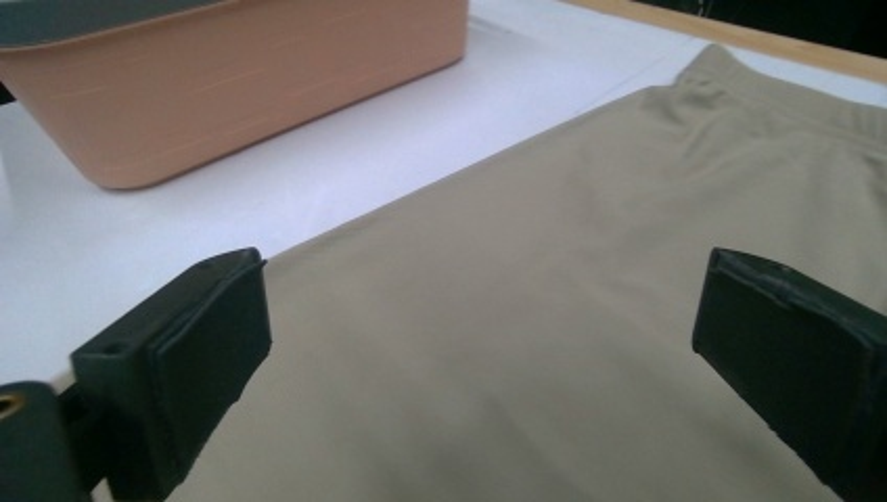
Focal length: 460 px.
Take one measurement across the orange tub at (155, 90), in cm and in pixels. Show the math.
Actual size ≈ 23.4 cm
Edges: (35, 117), (465, 36)
Size in the image = sqrt((465 - 35)^2 + (117 - 36)^2) = 438 px
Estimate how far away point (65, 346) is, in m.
0.163
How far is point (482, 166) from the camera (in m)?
0.230
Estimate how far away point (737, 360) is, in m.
0.082
